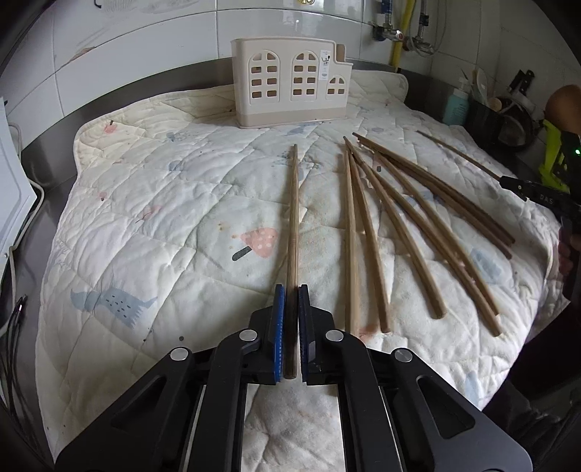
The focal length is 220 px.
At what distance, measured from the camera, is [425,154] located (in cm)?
27.6

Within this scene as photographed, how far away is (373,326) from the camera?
4.53 inches

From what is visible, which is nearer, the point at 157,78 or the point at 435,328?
the point at 435,328

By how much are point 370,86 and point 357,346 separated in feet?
1.843

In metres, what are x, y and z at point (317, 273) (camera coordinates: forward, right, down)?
(0.140, 0.016, 0.024)

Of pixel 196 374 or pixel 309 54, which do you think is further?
pixel 309 54

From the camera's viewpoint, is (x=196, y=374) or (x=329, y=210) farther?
(x=329, y=210)

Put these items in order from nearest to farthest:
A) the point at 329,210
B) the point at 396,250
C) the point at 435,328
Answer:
the point at 435,328 → the point at 396,250 → the point at 329,210

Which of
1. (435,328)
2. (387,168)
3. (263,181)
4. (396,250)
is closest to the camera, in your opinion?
(435,328)

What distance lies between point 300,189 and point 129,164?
249mm

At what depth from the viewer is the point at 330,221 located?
17.2cm

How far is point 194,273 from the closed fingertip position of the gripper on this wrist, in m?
0.065

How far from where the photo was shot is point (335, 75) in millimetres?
287

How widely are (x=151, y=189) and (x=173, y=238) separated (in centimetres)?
9.0

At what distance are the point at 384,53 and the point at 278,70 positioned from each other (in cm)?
39.0

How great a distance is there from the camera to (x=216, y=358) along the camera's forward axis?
0.065 m

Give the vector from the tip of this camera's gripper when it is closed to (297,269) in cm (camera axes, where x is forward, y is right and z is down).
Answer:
(0.7, 0.3, -1.3)

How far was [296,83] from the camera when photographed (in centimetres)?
27.6

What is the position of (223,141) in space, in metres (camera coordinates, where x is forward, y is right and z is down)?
(0.272, -0.093, -0.125)

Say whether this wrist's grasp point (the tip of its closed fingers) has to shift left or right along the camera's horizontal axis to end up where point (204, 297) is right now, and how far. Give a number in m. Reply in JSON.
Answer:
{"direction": "left", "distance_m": 0.053}

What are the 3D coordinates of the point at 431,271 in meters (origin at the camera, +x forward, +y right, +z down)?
(0.141, 0.102, 0.026)

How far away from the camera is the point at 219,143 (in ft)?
0.879

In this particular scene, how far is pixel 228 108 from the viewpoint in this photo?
1.140 ft

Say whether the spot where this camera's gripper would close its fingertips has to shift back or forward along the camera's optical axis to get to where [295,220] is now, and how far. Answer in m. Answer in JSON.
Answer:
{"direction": "forward", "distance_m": 0.036}

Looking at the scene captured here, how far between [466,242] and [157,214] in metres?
0.282

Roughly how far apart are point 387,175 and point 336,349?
204 mm

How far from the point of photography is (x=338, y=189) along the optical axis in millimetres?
200
